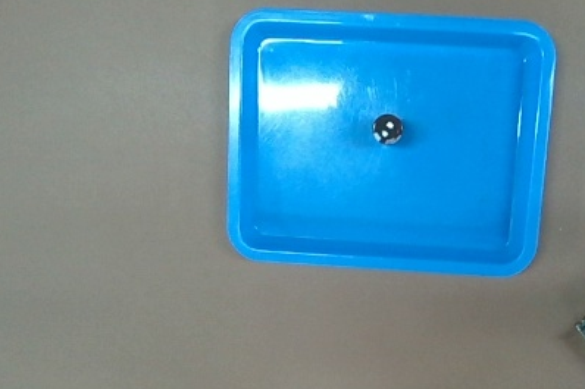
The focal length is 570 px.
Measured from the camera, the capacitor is 569mm away.
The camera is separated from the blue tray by 613mm.
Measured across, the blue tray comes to 332mm.
